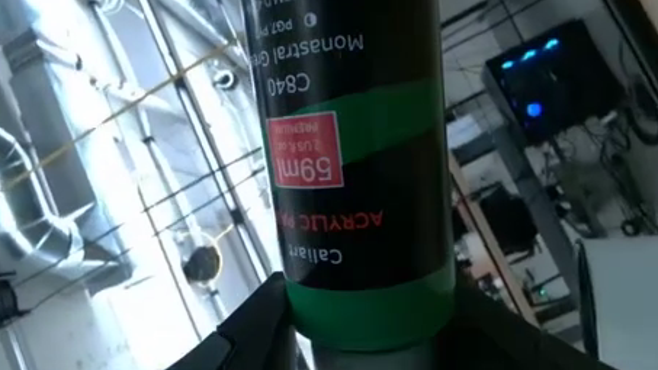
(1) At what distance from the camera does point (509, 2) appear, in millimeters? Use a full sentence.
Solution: From the viewpoint of this photo, point (509, 2) is 2969mm away.
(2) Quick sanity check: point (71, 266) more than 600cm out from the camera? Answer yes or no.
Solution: No.
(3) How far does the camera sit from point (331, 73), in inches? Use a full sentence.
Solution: The distance from the camera to point (331, 73) is 2.8in.
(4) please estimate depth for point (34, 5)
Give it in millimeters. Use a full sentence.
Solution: Point (34, 5) lies at roughly 3398mm from the camera.
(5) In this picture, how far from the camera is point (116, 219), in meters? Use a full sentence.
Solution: Looking through the camera, point (116, 219) is about 3.289m away.
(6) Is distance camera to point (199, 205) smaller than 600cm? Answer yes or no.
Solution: Yes.
